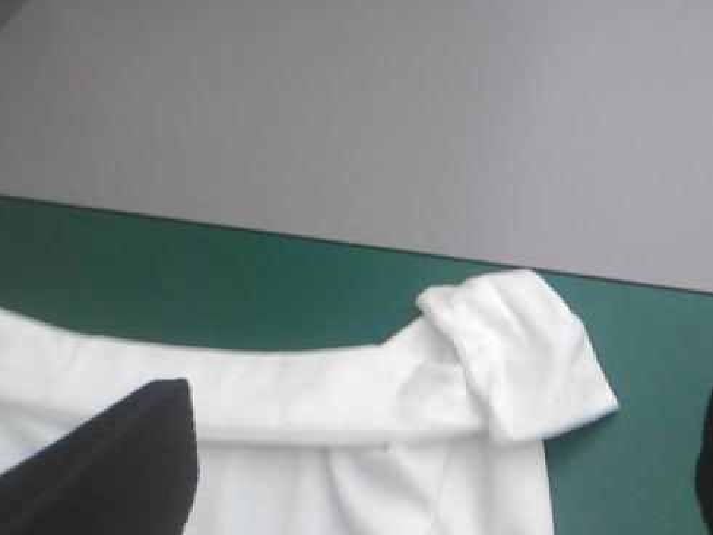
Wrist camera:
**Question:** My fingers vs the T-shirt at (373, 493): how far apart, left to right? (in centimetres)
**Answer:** 3.4 centimetres to the left

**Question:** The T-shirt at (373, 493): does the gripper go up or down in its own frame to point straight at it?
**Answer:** down

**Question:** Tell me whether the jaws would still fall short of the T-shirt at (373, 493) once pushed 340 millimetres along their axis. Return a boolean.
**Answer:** false

